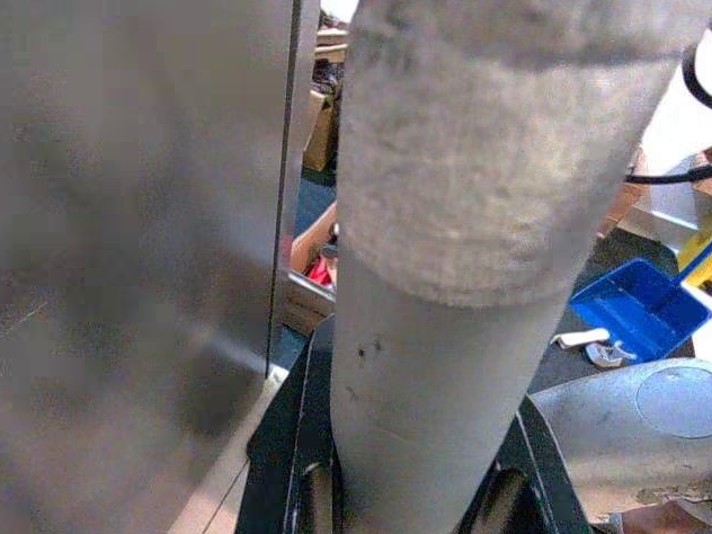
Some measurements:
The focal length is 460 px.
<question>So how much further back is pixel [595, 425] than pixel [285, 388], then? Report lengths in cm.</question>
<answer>19.5</answer>
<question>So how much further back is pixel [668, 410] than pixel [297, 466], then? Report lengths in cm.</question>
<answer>19.3</answer>
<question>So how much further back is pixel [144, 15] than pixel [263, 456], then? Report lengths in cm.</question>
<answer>18.1</answer>
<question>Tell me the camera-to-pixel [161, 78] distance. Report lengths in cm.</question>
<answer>27.0</answer>
